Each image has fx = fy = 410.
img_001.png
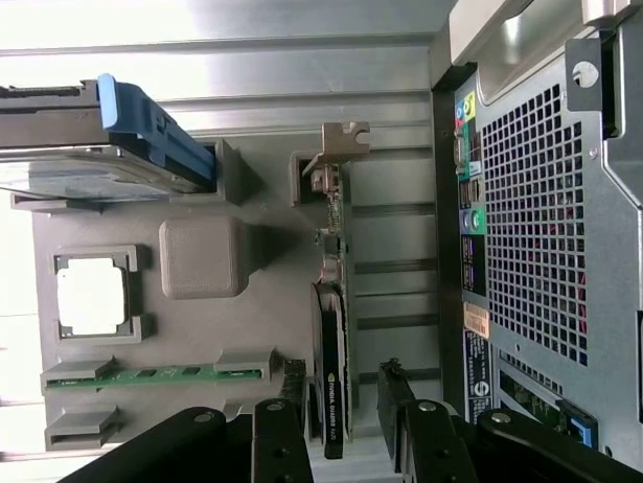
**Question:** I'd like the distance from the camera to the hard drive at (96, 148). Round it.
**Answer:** Looks like 13 centimetres.

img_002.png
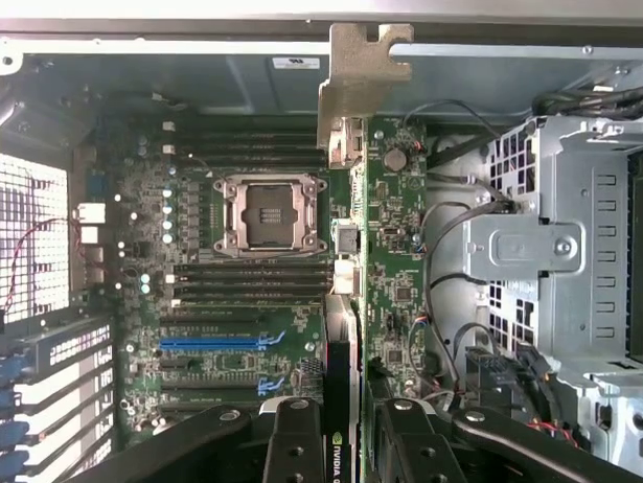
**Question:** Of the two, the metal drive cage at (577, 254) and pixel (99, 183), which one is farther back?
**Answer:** Pixel (99, 183) is more distant.

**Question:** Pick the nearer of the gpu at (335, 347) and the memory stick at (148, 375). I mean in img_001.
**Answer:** Looks like the gpu.

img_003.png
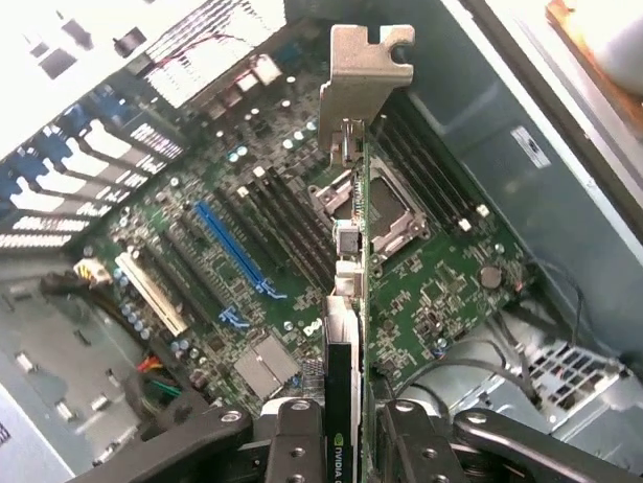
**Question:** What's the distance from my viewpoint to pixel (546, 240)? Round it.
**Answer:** 33 centimetres from the camera.

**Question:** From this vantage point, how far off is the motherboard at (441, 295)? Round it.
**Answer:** The depth is 37 centimetres.

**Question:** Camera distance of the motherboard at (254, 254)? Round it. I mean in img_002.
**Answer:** 37 centimetres, roughly.

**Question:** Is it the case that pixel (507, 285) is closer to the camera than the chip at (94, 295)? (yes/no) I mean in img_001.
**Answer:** yes

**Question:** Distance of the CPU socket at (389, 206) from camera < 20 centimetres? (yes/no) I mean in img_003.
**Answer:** no

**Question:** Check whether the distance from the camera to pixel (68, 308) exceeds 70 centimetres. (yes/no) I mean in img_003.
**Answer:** no

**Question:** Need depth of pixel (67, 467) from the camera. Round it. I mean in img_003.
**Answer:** 23 centimetres, roughly.

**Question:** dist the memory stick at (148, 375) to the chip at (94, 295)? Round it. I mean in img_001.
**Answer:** Close to 6 centimetres.

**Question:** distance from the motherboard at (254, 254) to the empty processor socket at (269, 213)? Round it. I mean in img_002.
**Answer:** ~4 centimetres

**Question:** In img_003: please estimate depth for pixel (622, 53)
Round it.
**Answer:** Its depth is about 38 centimetres.

